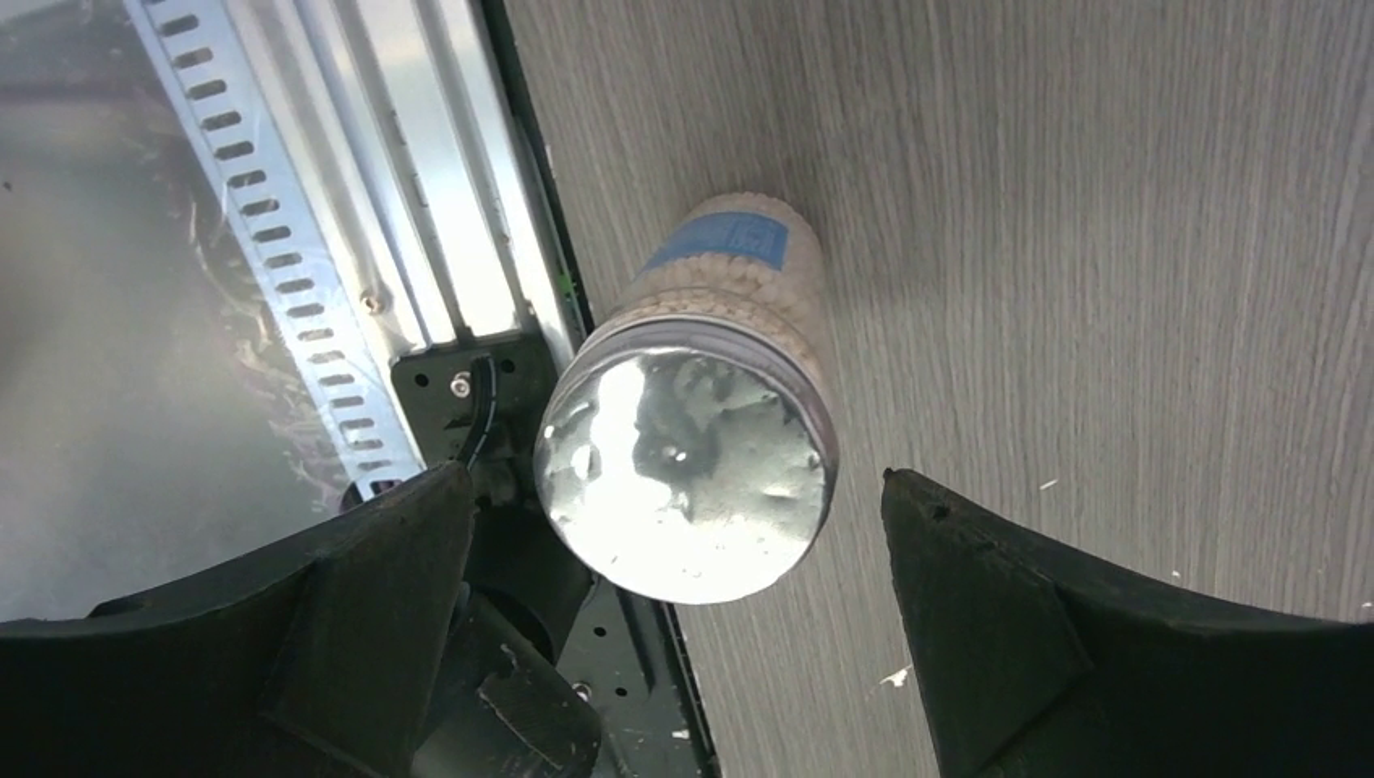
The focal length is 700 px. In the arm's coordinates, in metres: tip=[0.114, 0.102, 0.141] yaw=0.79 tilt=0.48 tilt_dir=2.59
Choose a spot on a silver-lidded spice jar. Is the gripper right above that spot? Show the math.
Silver-lidded spice jar: pixel (689, 446)
Where the gripper would land: (675, 477)
Error right in the image ≈ 0.005 m
Error up in the image ≈ 0.016 m
Image right, in the arm's axes = (cos(yaw), sin(yaw)) = (cos(0.79), sin(0.79)) = (0.704, 0.710)
Image up, in the arm's axes = (-sin(yaw), cos(yaw)) = (-0.710, 0.704)
Move = error right × image right + error up × image up = 0.005 × (0.704, 0.710) + 0.016 × (-0.710, 0.704) = (-0.008, 0.015) m
Target = tip + move = (0.114, 0.102) + (-0.008, 0.015) = (0.106, 0.117) m
Length of the move = √((-0.008)² + 0.015²) = 0.017 m
Lined up (within 0.02 m)? 0.017 < 0.02, so yes
